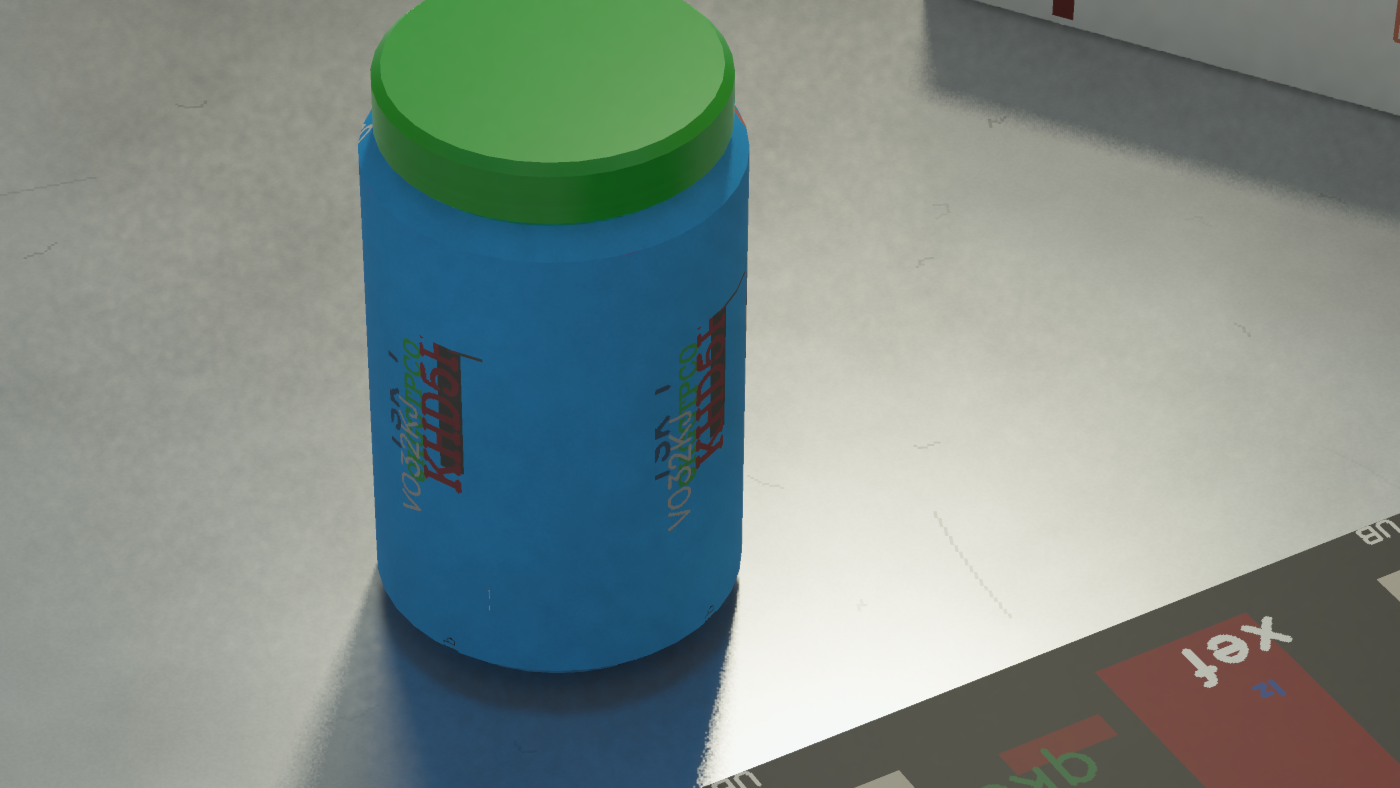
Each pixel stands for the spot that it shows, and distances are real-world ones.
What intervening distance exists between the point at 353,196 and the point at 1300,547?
9.72 inches

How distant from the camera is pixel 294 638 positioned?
0.96 metres

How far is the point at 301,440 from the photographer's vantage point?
101.2 cm

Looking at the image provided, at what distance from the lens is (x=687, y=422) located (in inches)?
36.09

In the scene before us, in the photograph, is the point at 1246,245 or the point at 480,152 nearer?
the point at 480,152

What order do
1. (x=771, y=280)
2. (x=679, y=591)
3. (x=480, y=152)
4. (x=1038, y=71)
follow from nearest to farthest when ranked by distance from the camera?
(x=480, y=152) → (x=679, y=591) → (x=771, y=280) → (x=1038, y=71)

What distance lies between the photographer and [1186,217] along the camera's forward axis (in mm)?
1080

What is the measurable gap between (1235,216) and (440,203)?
0.867 ft

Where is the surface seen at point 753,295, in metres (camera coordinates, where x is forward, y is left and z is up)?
(1.055, -0.012, 0.023)

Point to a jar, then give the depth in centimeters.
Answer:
(556, 325), 88.8 centimeters

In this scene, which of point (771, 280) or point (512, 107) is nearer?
point (512, 107)

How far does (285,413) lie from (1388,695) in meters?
0.26

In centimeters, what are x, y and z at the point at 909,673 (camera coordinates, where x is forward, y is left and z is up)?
(95.3, -4.4, -5.8)

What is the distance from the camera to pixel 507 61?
0.90 m

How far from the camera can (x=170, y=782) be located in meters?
0.93

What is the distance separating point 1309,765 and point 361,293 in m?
0.27

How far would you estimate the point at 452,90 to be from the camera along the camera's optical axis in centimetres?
88.8

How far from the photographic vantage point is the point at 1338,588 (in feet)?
3.09
